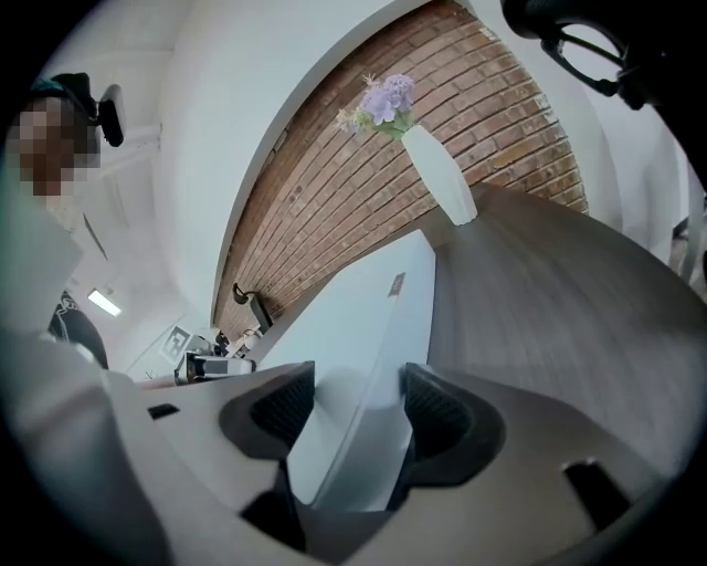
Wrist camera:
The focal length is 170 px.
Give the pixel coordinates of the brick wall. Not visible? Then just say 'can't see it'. 365,210
